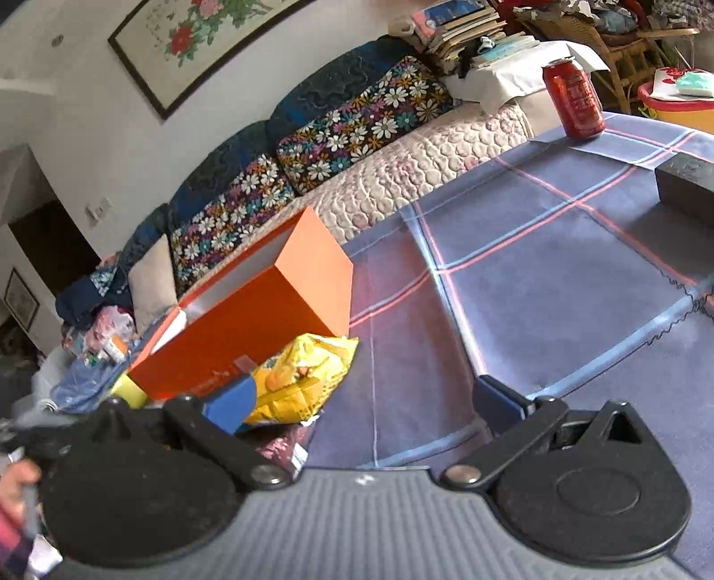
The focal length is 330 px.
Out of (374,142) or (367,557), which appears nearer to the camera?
(367,557)

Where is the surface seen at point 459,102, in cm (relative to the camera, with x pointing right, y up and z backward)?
(34.6, 72.7, -106.6)

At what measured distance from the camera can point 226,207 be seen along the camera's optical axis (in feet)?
4.679

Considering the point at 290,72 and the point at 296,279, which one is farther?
the point at 290,72

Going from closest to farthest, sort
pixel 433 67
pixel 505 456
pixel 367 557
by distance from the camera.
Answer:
pixel 367 557 → pixel 505 456 → pixel 433 67

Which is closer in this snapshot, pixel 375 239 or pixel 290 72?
pixel 375 239

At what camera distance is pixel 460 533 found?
0.134ft

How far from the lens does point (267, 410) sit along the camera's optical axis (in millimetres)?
212

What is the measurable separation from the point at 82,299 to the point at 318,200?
154.1cm

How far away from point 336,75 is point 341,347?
1492mm

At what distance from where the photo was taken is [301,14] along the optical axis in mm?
1293

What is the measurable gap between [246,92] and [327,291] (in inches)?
67.55

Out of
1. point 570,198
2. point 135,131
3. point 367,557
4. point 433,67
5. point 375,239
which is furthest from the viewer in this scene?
point 135,131

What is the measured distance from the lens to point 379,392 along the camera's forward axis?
0.236 meters

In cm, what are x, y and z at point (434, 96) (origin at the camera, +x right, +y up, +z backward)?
(26.3, 78.4, -112.0)

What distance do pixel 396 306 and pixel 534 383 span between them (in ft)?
0.532

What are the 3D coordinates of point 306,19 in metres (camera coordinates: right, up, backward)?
(-0.328, 1.488, -1.307)

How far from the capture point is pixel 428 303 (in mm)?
279

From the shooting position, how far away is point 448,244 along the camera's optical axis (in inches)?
13.58

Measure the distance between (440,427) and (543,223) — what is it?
209 mm

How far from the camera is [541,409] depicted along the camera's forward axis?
80 millimetres

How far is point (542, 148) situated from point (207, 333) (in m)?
0.489

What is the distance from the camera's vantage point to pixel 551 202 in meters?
0.288
